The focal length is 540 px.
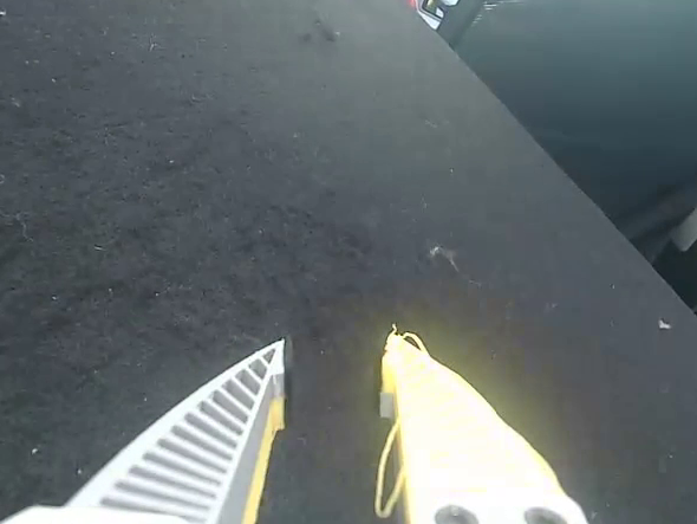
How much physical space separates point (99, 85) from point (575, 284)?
300 mm

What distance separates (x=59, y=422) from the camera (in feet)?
0.56

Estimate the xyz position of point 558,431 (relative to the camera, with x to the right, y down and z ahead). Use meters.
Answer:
(0.105, 0.084, 0.273)

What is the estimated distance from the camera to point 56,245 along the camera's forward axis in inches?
7.93

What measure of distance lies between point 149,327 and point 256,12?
24.1 centimetres

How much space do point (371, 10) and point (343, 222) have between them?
236 millimetres

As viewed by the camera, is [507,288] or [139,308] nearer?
[139,308]

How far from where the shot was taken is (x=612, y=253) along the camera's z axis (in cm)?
39.4

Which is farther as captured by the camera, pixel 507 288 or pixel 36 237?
pixel 507 288

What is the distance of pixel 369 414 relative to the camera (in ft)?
0.74

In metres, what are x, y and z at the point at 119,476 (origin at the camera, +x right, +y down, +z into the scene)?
(-0.037, 0.035, 0.088)

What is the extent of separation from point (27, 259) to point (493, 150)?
31.0 centimetres

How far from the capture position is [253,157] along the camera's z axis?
274mm

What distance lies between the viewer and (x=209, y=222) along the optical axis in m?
0.24

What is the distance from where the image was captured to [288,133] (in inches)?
11.75

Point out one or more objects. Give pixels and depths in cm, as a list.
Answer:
- bare black table [155, 155]: 24.7 cm

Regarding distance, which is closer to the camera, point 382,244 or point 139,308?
point 139,308

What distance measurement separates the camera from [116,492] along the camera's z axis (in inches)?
3.35
